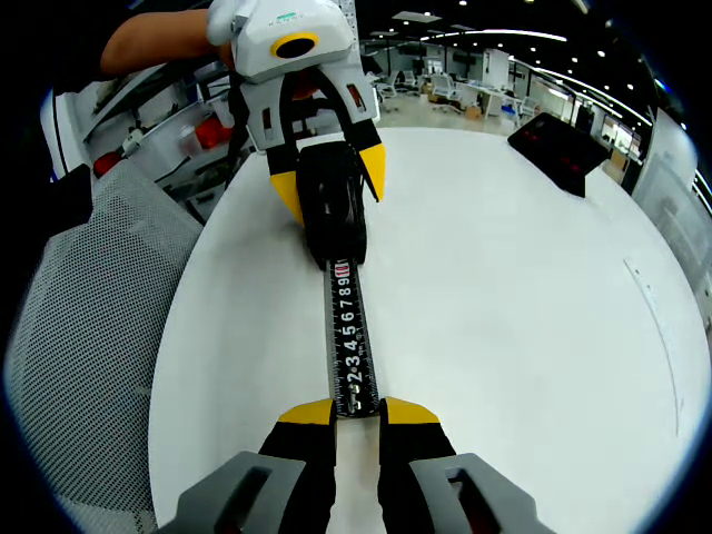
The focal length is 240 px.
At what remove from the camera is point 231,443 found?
0.361ft

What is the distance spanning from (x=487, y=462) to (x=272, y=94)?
0.28 meters

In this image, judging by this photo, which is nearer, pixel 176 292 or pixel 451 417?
pixel 451 417

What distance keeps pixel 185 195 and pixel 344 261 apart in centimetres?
156.0

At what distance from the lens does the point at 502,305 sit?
6.10 inches

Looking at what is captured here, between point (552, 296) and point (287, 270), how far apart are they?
0.23m

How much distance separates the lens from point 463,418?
113mm

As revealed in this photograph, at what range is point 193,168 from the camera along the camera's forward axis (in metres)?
0.82

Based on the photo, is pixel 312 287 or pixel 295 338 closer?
pixel 295 338

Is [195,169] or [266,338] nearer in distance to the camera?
[266,338]

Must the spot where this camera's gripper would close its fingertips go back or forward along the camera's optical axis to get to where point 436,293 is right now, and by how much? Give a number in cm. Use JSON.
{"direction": "forward", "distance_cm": 4.2}

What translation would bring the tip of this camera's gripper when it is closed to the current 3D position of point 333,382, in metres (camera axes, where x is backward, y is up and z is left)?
(-0.010, 0.002, 0.019)

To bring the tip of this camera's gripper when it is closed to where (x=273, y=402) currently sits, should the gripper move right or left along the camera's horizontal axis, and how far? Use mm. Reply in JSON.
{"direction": "left", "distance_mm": 57}

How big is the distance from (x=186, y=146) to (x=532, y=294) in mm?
1304

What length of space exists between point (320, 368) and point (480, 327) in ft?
0.36

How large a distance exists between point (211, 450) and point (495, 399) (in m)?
0.19

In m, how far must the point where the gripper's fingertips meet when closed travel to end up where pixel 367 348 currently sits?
0.03

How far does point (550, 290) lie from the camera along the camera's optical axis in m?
0.16

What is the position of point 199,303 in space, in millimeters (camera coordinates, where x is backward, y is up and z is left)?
(-182, -18, 146)

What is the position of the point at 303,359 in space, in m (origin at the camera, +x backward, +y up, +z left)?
(-0.145, -0.050, 0.036)

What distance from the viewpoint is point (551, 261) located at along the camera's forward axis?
0.573 ft

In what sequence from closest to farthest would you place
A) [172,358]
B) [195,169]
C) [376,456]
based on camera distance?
[376,456] < [172,358] < [195,169]

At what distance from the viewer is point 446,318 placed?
0.15m

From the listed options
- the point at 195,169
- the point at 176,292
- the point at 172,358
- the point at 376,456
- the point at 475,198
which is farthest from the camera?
the point at 195,169

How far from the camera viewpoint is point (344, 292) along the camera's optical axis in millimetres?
161

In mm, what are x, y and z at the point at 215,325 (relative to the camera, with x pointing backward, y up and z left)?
(-166, -34, 117)

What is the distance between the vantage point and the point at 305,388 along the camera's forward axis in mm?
133
